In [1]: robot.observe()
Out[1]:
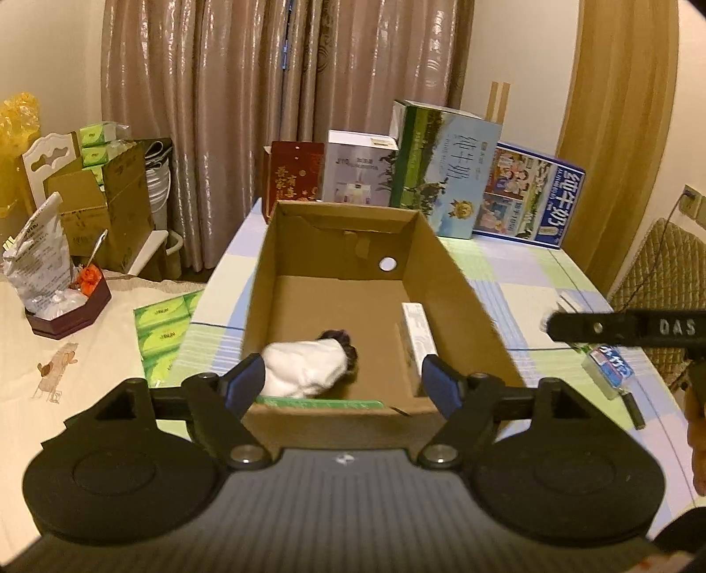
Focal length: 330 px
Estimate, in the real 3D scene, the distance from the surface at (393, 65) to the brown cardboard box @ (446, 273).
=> 128.8 centimetres.
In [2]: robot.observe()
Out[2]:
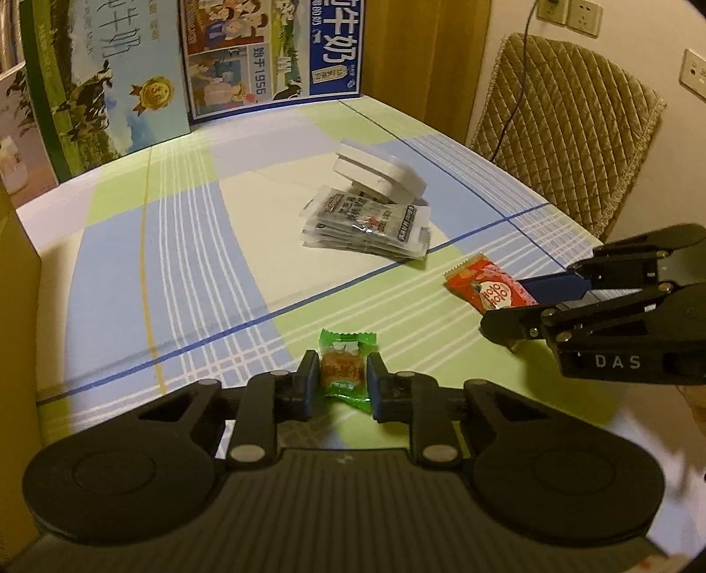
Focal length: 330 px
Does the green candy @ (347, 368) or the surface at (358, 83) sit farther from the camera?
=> The surface at (358, 83).
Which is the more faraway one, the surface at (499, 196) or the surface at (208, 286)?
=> The surface at (499, 196).
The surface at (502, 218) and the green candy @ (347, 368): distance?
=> 21.5 centimetres.
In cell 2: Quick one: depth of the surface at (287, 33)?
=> 37.1 centimetres.
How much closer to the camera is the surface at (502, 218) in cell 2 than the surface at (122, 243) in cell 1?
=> 67.4 centimetres.
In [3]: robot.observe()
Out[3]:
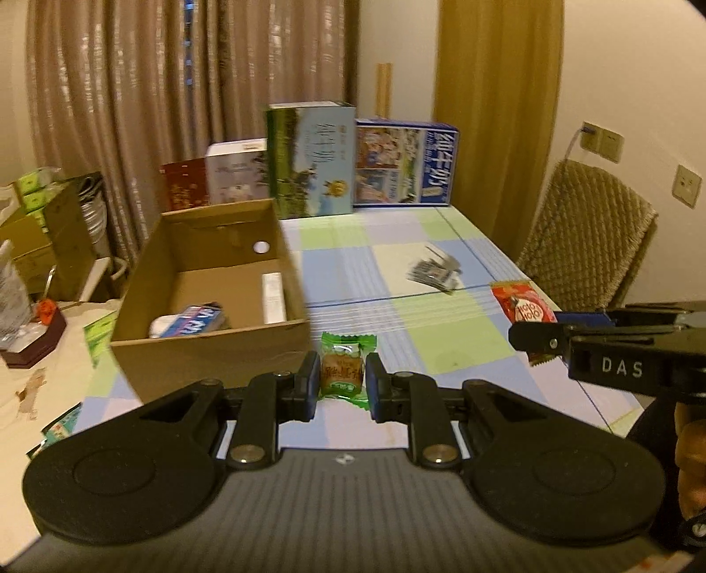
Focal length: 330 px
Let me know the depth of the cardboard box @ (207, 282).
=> 56.7 centimetres.
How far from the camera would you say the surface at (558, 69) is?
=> 77.9 centimetres.
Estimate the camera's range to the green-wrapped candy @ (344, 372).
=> 14.2 centimetres.
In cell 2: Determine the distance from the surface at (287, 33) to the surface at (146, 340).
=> 44.0 centimetres.
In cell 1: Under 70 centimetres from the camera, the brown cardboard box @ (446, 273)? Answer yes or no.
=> Yes.
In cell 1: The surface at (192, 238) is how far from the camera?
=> 161.4 centimetres.
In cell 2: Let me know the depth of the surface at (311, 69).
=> 42.8 centimetres.
